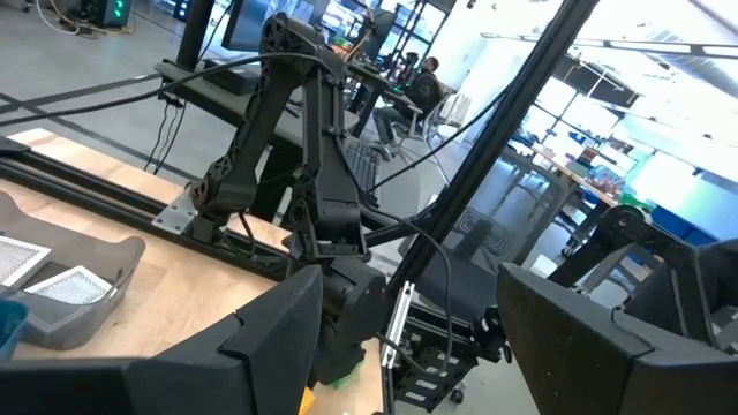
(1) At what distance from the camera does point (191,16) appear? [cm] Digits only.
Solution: 92.7
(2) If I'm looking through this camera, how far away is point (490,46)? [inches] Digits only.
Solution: 180.9
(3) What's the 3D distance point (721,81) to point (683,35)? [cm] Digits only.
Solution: 64.5
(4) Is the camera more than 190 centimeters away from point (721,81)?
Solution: Yes.
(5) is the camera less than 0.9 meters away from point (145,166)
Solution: No.
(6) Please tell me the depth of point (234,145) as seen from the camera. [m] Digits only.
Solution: 0.585
